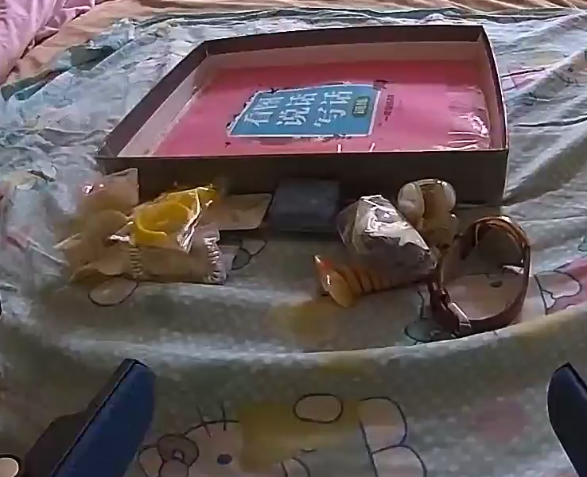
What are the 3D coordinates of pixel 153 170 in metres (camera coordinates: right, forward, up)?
(-0.103, 0.347, 0.049)

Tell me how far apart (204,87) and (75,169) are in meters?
0.165

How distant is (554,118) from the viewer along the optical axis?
346 millimetres

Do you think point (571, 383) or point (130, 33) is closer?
point (571, 383)

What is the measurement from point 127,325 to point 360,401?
146 millimetres

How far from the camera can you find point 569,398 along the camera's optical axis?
9.6 cm

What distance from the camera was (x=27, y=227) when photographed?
37.0 centimetres

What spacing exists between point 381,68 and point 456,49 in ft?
0.260

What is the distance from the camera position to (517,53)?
436mm

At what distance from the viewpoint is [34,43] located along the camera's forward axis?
861mm

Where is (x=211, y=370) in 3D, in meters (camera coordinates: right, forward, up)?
(-0.040, 0.227, -0.063)

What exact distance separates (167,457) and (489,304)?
0.604ft

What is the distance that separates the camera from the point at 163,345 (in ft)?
0.848

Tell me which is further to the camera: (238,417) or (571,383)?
(238,417)

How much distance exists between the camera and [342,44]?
472 millimetres

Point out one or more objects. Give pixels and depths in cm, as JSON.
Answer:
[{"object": "small dark blue box", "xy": [305, 203], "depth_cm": 30.1}, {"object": "orange clip", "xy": [347, 282], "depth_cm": 26.2}, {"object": "brown-strap watch", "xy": [487, 282], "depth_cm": 25.3}, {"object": "shallow cardboard box", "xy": [435, 173], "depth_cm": 29.1}]

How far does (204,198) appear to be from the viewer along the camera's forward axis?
30.7cm

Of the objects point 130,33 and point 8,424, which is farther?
point 130,33
